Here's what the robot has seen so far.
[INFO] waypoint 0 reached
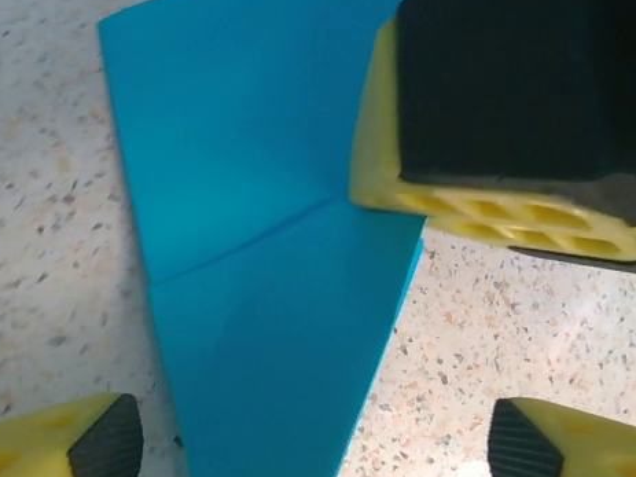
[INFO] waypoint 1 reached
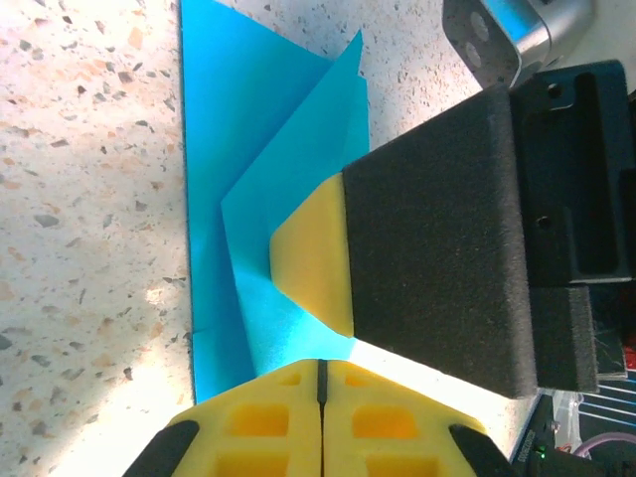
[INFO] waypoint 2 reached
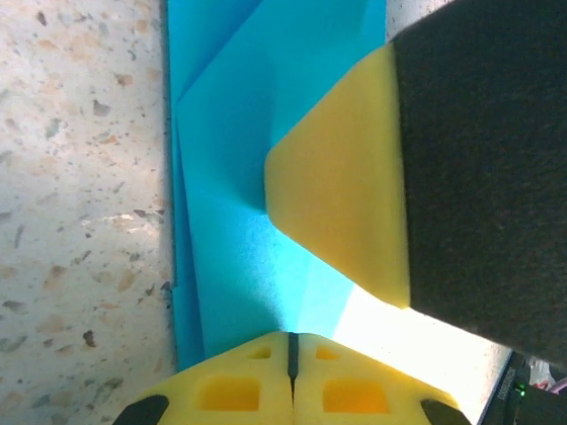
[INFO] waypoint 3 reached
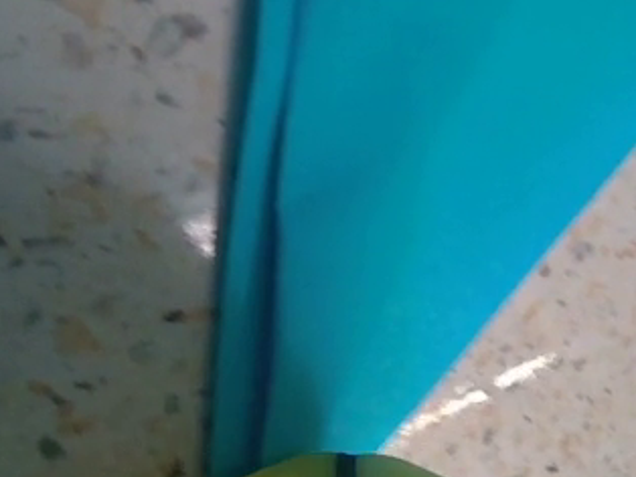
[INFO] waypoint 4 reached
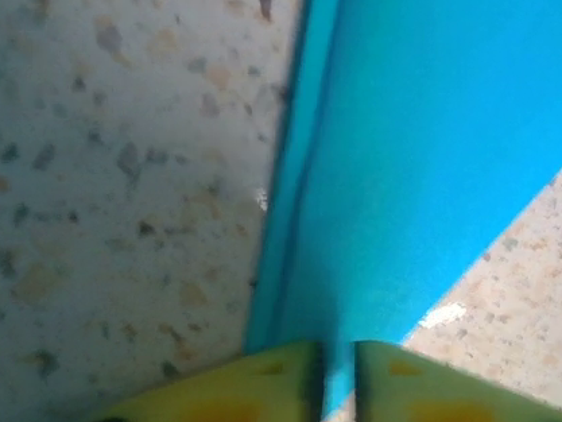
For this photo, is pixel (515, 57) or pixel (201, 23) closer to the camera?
Pixel (201, 23).
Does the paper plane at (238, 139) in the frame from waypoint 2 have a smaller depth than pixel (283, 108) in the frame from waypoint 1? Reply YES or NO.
YES.
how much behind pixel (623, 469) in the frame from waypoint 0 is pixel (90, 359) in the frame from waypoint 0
7.4 cm.
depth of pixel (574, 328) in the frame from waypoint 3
12.5 cm.
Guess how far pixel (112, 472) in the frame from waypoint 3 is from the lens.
8.4 cm.
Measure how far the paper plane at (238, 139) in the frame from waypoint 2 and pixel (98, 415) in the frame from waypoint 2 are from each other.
6.5 cm.
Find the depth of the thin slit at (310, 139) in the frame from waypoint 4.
7.8 cm.
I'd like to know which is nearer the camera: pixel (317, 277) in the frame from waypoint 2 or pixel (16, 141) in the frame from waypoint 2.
Pixel (16, 141) in the frame from waypoint 2.
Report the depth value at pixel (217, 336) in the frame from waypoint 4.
8.2 cm.
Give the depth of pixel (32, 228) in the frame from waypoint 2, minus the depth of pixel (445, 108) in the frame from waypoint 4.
-2.4 cm.
